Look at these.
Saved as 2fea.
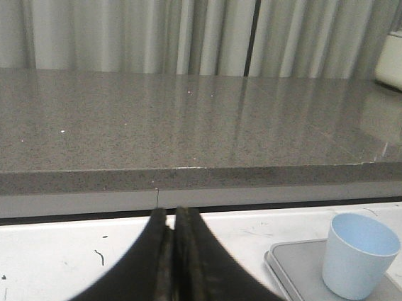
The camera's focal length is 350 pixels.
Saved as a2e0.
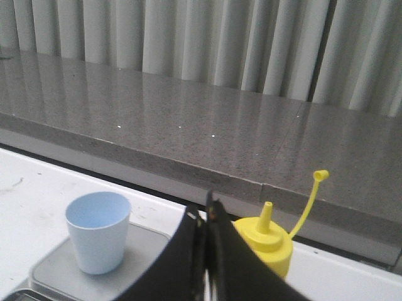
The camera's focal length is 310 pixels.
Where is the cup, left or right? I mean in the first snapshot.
right
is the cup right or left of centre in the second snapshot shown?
left
